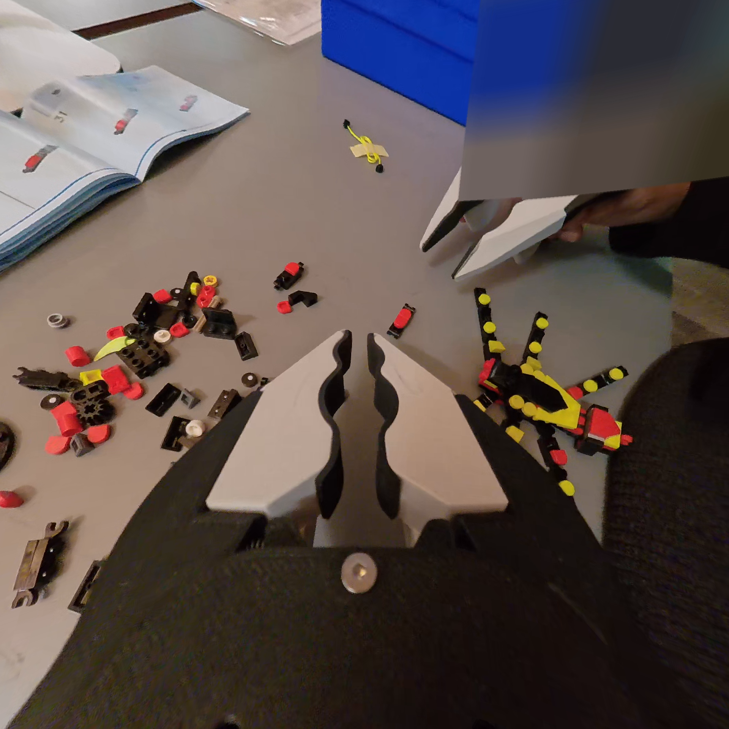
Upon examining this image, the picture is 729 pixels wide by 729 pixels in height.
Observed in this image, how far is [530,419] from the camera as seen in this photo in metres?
0.190

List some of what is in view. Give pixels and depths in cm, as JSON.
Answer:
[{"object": "open booklet", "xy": [98, 134], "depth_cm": 22.0}]

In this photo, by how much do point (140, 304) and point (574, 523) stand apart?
0.675 feet

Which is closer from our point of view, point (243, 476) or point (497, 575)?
point (497, 575)

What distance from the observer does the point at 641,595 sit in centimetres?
14.9

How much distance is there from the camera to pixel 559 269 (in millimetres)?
266

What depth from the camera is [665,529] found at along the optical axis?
0.514 ft

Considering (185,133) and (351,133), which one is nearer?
(185,133)

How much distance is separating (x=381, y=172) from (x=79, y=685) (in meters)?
0.326

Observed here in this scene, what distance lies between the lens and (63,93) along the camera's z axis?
0.226 meters

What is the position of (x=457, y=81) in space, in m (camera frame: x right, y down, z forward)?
(0.096, -0.292, 0.315)

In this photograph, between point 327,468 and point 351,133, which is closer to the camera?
point 327,468

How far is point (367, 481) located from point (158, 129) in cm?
29.2

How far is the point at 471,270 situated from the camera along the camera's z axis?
18.6cm

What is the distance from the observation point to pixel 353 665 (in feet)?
0.135

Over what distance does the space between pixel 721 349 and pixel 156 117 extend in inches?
18.32

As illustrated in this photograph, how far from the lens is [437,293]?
22.7 centimetres

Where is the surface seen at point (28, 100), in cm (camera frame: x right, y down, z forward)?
(-24.3, -19.1, 22.1)
